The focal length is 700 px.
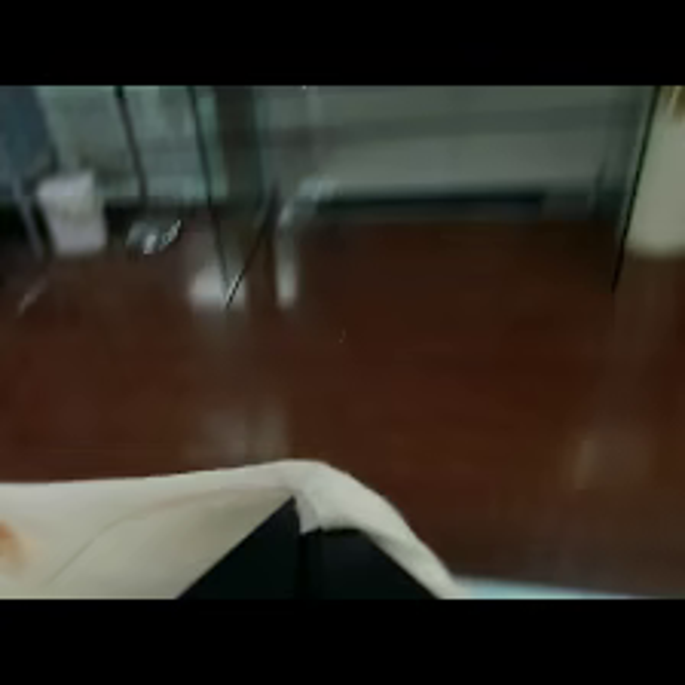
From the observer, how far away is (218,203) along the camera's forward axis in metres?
1.190

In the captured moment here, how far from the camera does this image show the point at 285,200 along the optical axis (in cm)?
117.5
